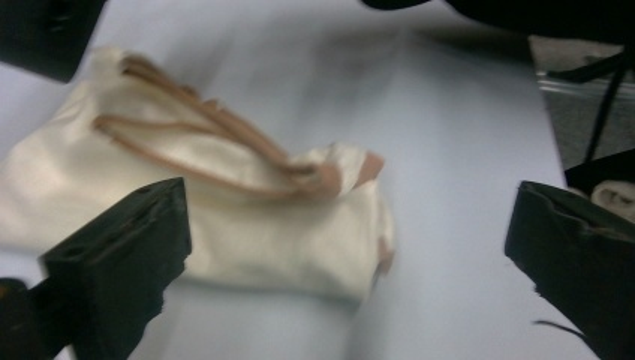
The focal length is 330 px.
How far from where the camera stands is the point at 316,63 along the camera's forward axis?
0.258 m

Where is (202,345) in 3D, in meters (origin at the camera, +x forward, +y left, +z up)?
(0.152, 0.054, -0.078)

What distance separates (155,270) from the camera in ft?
0.238

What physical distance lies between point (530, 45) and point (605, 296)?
0.904 ft

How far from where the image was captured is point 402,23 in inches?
11.26

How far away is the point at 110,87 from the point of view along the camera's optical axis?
0.608 ft

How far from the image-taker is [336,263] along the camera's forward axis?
147mm

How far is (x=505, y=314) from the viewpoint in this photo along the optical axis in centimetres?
15.8

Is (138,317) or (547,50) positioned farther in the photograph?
(547,50)

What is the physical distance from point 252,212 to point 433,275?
0.325 feet

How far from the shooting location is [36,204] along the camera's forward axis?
174 mm

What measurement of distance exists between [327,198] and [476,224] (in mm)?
92

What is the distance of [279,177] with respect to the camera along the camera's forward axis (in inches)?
6.27

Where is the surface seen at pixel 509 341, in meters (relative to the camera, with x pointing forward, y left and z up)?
(0.151, -0.090, -0.075)

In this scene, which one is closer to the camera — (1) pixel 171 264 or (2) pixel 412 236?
(1) pixel 171 264

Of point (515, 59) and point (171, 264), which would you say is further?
point (515, 59)

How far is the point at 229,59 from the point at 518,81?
8.92 inches

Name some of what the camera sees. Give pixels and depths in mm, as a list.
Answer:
- bag (247, 218): 162 mm
